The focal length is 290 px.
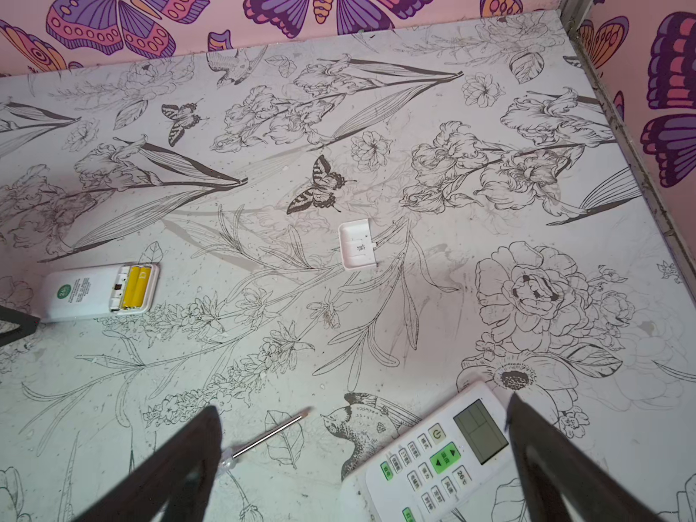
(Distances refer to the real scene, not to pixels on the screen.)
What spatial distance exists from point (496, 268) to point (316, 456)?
23.6 cm

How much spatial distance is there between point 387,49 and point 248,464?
537 millimetres

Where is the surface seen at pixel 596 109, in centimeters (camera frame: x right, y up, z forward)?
(31.4, 17.9, 35.0)

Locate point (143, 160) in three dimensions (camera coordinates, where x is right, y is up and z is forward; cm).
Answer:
(-29.3, 13.6, 43.8)

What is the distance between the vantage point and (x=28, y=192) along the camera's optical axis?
44.5 cm

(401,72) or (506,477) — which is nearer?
(506,477)

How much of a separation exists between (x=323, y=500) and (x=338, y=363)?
10.0 cm

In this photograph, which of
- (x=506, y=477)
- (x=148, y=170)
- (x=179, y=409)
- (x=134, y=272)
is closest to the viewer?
(x=506, y=477)

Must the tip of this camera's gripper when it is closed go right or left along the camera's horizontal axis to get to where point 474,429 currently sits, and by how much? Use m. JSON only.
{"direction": "right", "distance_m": 0.097}

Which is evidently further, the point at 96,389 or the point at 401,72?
the point at 401,72

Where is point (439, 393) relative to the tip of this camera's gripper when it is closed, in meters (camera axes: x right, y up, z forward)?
(0.078, -0.061, 0.165)

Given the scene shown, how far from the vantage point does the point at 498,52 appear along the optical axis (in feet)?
1.37

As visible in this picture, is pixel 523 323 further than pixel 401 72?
No

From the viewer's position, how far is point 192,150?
0.43m

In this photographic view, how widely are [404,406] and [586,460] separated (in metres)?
0.21

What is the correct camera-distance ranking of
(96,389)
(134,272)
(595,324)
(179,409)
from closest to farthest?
(595,324), (179,409), (96,389), (134,272)

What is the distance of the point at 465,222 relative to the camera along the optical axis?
12.60 inches

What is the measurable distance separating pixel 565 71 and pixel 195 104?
1.788 ft

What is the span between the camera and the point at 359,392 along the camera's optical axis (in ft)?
0.89

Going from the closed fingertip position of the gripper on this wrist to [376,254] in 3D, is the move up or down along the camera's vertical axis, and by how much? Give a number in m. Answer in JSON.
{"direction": "up", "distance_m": 0.055}

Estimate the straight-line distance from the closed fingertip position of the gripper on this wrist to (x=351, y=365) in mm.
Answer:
191

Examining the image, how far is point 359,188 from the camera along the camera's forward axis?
35.9 centimetres

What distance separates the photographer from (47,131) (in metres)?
0.50

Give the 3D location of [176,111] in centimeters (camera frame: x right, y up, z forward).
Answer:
(-26.5, 21.9, 47.0)

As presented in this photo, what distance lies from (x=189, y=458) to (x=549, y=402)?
0.28 m

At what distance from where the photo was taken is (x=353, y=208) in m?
0.35

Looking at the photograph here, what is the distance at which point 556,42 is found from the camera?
40.7 cm
